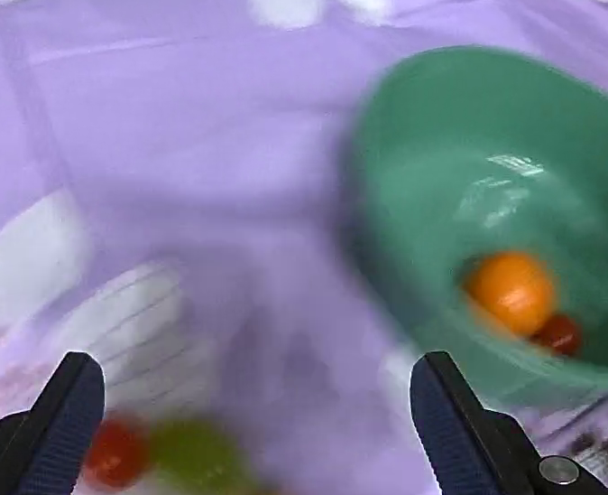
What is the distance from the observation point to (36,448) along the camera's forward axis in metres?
0.079

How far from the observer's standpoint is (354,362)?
0.229 metres

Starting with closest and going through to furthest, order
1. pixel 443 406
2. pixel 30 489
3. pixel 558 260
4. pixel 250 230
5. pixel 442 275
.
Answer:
1. pixel 30 489
2. pixel 443 406
3. pixel 250 230
4. pixel 442 275
5. pixel 558 260

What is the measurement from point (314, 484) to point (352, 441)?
0.023 meters

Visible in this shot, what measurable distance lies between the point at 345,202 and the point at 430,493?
15.9 cm

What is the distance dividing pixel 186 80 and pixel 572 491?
1.102ft

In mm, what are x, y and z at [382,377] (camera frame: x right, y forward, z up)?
(33, 225, -54)

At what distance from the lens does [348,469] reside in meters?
0.212

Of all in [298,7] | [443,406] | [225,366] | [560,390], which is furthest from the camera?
[298,7]

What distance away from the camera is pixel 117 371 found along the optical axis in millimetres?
221

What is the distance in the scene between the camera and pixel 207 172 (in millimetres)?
305

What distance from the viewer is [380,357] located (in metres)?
0.229

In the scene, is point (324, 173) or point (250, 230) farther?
point (324, 173)

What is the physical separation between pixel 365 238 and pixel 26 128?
0.688 ft

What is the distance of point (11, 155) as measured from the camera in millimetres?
282

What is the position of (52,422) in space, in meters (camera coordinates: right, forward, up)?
(-0.043, 0.086, -0.031)

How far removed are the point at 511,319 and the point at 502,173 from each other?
0.120m

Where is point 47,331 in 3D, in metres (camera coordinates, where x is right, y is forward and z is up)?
(-0.106, 0.212, -0.036)

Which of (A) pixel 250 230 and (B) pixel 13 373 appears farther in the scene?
(A) pixel 250 230

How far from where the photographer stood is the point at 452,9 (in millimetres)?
440

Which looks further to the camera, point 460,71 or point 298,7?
point 298,7

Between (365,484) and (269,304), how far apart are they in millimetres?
87

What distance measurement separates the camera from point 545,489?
0.074 m
